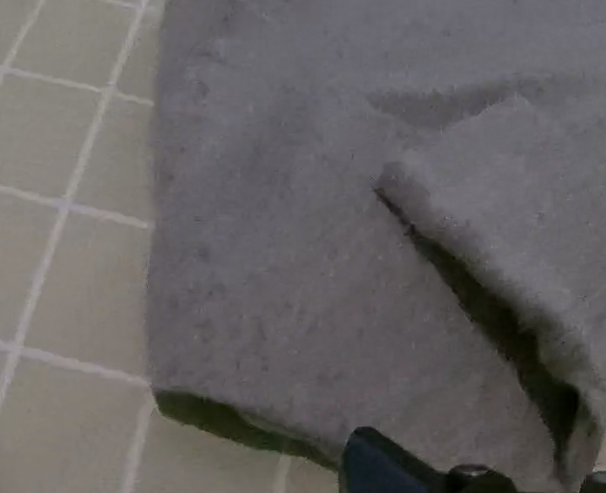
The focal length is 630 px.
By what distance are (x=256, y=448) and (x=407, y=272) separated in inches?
2.90

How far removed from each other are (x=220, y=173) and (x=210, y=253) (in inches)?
0.95

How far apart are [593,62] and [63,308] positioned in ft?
0.895

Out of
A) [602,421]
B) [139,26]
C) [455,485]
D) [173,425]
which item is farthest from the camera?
[139,26]

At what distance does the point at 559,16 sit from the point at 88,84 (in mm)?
244

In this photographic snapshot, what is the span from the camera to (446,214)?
0.196 meters

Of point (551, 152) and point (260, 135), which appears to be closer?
point (260, 135)

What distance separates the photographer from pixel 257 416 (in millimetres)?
155

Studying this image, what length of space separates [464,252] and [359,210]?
3.6 cm

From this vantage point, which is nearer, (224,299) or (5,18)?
(224,299)

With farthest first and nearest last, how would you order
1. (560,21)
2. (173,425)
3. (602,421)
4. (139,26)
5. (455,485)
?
(560,21) → (139,26) → (602,421) → (173,425) → (455,485)

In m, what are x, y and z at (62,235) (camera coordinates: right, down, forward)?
(-0.068, -0.003, 0.171)

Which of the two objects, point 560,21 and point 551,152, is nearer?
point 551,152

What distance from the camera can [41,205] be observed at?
17.3 cm

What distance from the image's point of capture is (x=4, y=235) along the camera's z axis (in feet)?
0.543

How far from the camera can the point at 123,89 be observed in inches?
7.93

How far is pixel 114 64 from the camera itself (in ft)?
0.676

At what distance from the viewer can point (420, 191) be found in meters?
0.200

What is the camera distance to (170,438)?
6.03 inches

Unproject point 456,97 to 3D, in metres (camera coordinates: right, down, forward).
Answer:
(0.062, -0.059, 0.243)

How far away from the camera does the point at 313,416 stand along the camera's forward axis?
162 millimetres

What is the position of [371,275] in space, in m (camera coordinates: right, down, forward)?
(0.021, 0.009, 0.192)

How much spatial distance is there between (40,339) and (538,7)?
28.6 centimetres
